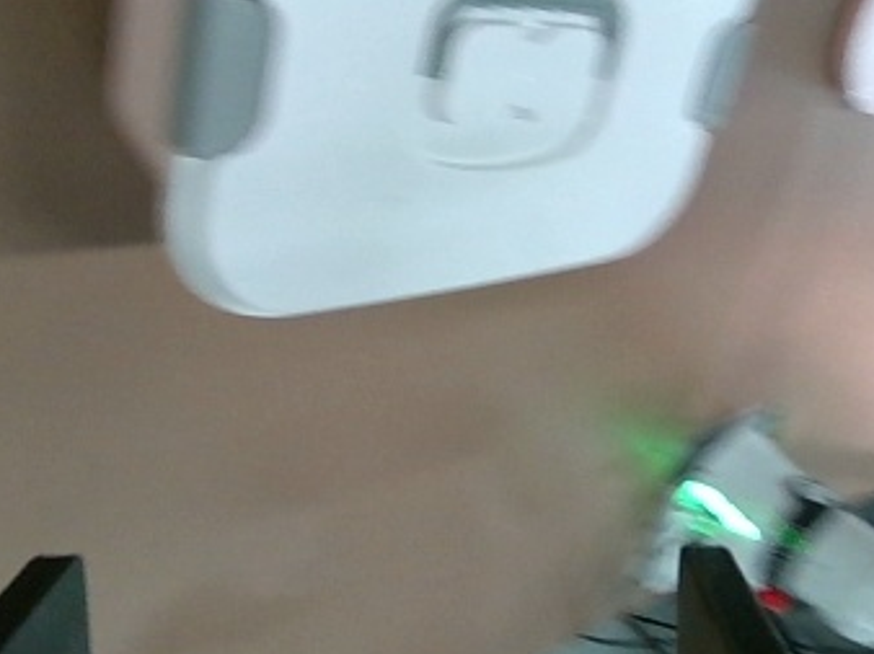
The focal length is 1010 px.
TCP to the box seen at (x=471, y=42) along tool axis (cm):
29.8
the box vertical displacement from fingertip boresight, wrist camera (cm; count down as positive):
-10.4
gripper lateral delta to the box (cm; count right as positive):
+1.8
